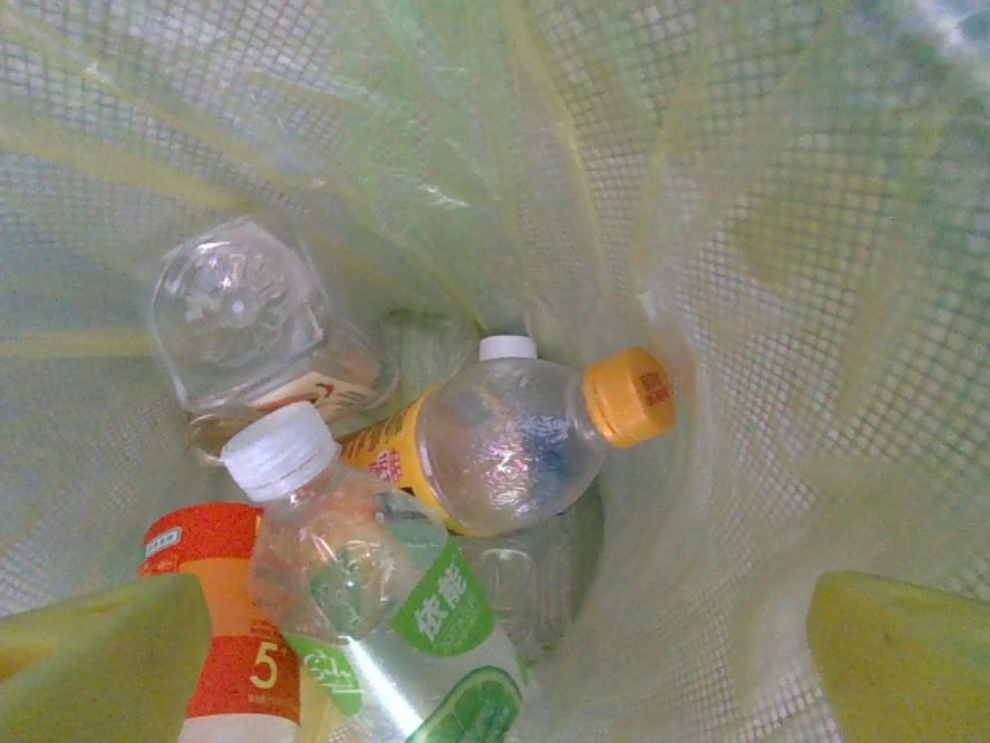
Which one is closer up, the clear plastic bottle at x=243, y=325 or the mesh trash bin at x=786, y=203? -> The mesh trash bin.
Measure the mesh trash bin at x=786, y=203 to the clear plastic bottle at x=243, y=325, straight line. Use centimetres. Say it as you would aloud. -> Sixteen centimetres.
